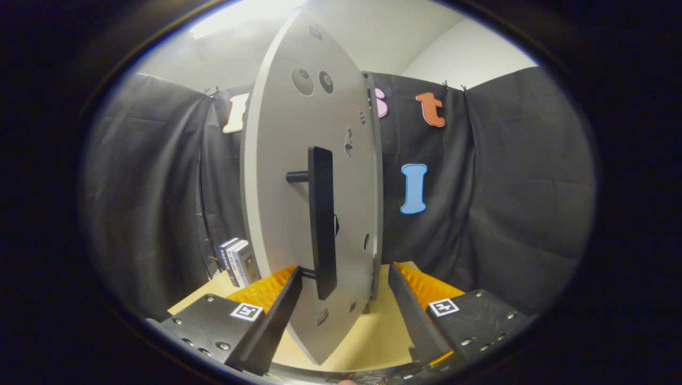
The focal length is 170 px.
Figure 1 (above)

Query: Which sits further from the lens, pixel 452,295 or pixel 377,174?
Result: pixel 377,174
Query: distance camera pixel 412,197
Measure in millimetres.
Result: 920
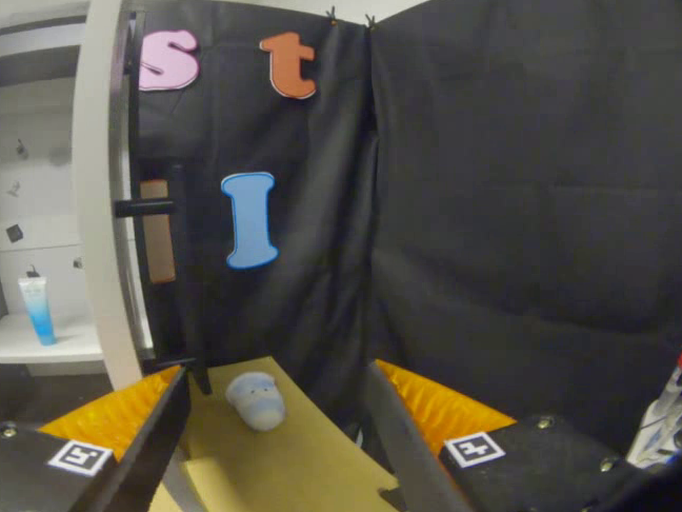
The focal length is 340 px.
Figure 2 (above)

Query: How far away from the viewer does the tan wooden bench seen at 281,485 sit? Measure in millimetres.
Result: 466
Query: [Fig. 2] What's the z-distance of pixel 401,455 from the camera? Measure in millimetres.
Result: 101
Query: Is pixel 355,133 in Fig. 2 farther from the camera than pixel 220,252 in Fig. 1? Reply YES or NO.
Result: YES.
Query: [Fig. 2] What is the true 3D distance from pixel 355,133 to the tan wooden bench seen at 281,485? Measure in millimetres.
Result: 1091
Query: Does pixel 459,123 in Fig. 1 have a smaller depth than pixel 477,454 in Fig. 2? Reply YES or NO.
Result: NO.
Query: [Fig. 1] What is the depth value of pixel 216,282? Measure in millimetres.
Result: 611
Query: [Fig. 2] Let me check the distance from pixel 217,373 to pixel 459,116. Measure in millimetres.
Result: 1071
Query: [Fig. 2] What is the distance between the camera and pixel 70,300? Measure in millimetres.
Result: 578
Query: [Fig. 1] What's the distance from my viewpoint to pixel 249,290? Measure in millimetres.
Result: 93
